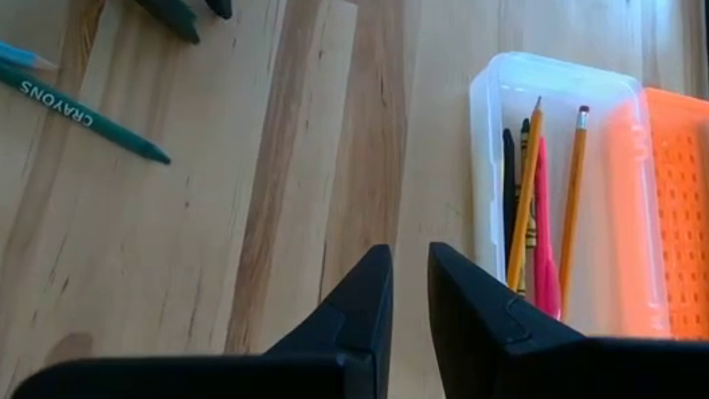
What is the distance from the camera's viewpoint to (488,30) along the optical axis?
0.998 feet

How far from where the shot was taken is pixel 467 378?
7.3 centimetres

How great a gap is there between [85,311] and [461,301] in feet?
0.606

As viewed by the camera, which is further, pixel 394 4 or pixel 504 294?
pixel 394 4

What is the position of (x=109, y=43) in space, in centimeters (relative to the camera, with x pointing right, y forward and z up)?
(-11.9, 21.1, 7.6)

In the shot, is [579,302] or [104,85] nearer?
[104,85]

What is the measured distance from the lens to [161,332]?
205mm

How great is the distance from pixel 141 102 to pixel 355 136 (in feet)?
0.371

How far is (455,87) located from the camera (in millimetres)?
287

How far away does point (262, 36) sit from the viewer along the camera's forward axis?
24.1 centimetres

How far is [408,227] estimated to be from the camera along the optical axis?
260 mm

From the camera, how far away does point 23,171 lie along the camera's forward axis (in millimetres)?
192

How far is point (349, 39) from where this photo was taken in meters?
0.262

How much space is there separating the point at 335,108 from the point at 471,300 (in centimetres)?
19.5

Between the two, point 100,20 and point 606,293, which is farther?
point 606,293

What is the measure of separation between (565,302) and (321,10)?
0.241 metres

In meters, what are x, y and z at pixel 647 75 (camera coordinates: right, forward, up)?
(0.253, 0.366, 0.106)

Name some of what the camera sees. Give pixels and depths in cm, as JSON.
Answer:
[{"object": "pink marker", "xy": [545, 253], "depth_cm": 27.8}]
